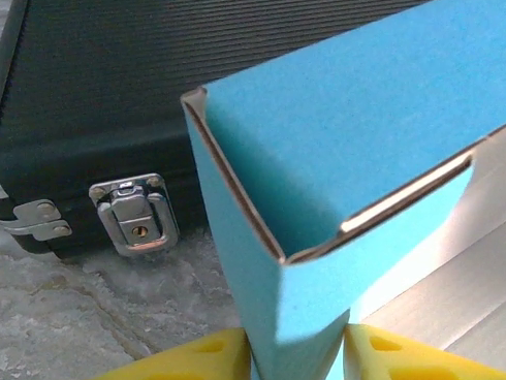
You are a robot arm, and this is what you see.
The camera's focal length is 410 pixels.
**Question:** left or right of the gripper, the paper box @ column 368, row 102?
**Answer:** right

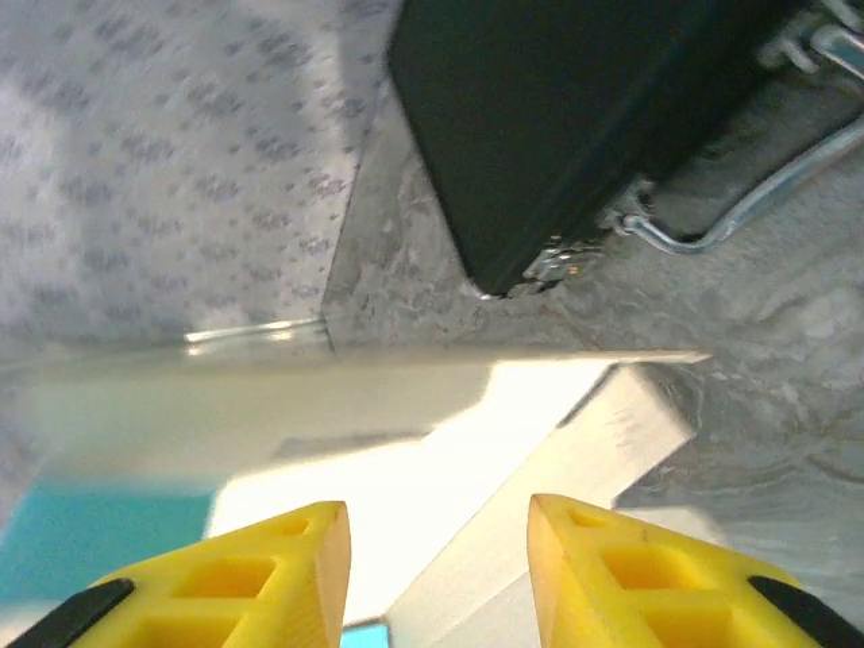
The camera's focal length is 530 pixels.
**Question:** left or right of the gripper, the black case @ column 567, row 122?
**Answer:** right

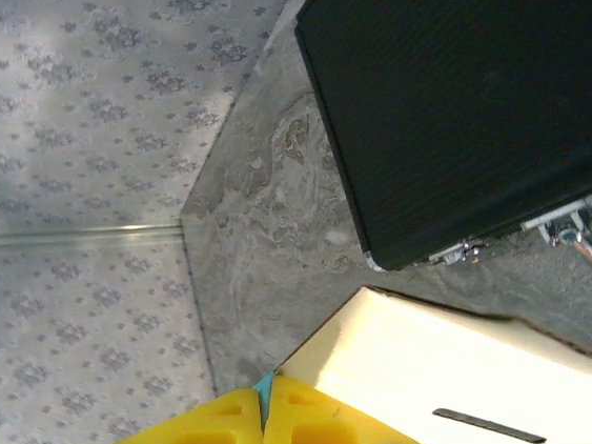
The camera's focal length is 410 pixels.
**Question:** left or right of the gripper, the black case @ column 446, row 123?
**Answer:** right

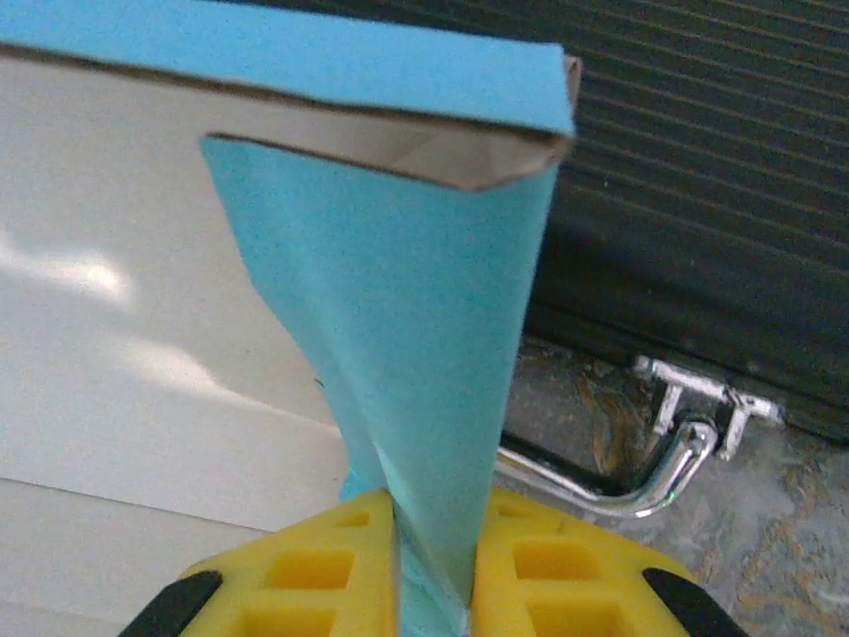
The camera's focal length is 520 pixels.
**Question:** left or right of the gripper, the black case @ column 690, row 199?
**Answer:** right

